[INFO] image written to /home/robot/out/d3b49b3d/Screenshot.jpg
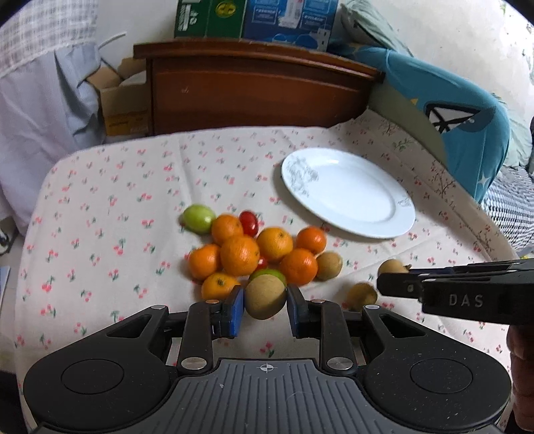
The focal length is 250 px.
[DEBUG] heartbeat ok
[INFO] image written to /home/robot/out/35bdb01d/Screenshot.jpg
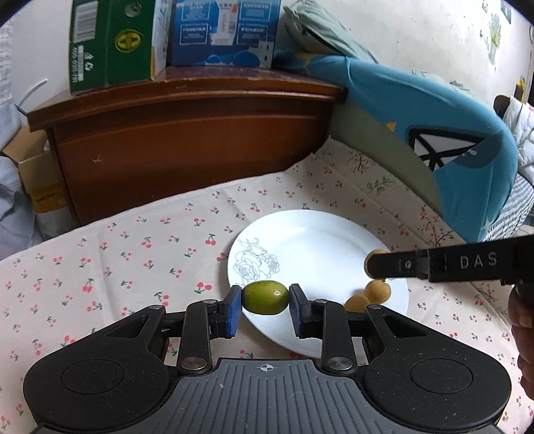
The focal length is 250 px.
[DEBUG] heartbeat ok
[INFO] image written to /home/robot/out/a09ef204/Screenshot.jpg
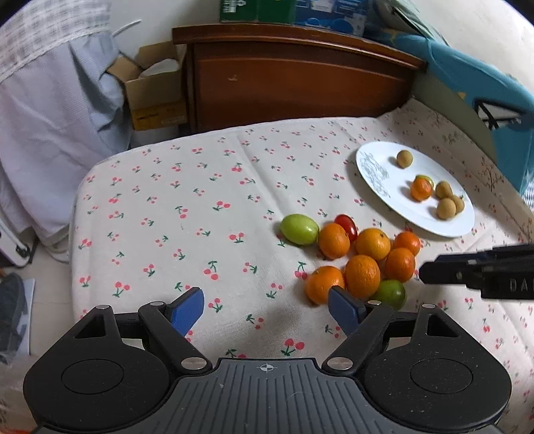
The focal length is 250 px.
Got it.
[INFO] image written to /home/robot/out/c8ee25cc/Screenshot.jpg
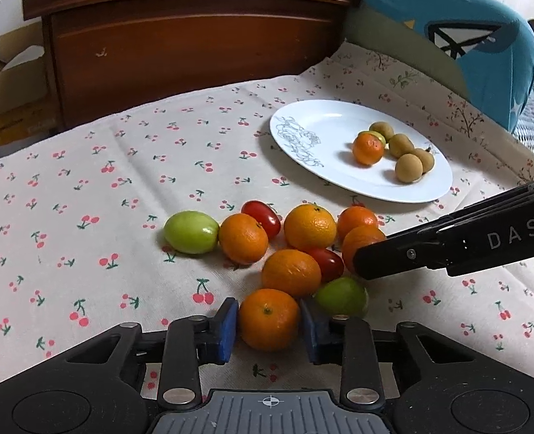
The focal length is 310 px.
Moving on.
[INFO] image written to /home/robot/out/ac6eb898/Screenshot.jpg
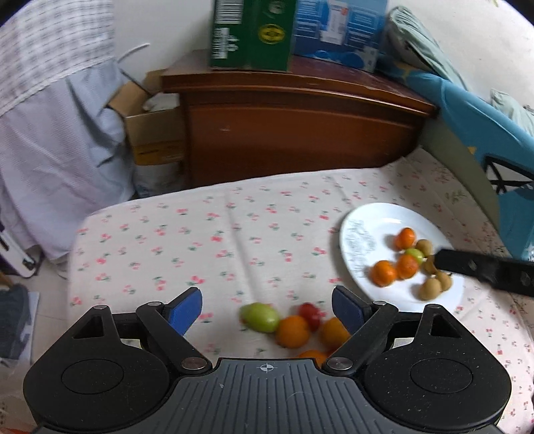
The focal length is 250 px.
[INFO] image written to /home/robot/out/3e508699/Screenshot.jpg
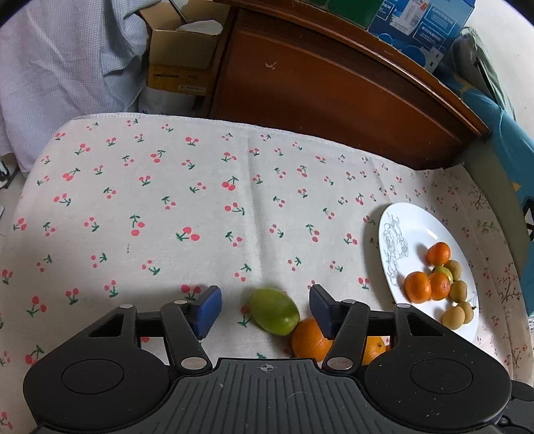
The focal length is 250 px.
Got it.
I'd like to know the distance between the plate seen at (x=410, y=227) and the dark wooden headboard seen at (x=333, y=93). Roughly 20.9cm.
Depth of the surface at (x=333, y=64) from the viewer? Roughly 26.4cm.
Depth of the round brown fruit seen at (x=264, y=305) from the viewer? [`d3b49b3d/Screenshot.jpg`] Roughly 14.0cm.
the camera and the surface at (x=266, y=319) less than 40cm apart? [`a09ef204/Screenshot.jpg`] Yep.
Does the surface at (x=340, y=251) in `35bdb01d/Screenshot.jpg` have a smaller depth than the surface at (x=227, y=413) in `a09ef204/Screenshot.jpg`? Nope.
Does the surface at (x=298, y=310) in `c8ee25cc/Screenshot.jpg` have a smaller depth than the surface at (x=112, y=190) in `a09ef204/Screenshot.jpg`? Yep.
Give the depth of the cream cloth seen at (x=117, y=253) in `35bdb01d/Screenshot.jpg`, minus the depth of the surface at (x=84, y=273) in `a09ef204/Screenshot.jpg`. 6.3cm.
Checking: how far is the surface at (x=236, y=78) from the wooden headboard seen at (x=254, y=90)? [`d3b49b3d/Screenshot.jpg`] Roughly 4.3cm.
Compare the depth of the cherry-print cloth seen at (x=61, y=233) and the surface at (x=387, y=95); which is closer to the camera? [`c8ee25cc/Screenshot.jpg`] The cherry-print cloth seen at (x=61, y=233).
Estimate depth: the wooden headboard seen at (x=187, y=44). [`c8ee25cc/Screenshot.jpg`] Roughly 36.6cm.
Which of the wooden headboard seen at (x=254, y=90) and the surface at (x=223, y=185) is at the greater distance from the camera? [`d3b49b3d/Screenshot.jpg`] The wooden headboard seen at (x=254, y=90).
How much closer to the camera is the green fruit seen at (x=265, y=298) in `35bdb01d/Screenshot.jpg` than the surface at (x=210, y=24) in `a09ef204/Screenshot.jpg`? 12.3cm.
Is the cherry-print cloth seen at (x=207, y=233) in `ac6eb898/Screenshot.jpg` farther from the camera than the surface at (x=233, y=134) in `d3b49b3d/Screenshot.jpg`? Nope.
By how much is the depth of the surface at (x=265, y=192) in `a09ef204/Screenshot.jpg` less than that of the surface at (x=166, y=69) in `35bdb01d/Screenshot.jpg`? 9.6cm.
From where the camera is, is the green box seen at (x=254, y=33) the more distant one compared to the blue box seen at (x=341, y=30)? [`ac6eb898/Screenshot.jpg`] Nope.
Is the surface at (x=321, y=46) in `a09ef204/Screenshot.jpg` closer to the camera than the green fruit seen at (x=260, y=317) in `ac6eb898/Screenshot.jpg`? Nope.
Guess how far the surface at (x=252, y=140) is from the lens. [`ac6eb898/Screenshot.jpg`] Roughly 39.6cm.
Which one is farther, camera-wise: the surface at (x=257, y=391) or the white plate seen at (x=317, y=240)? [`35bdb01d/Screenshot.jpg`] The white plate seen at (x=317, y=240).
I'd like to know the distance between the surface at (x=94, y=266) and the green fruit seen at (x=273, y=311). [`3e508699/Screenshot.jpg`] Roughly 12.9cm.
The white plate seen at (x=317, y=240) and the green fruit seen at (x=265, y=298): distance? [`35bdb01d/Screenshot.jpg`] Roughly 18.3cm.
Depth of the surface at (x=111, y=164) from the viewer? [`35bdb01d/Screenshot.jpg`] Roughly 29.7cm.
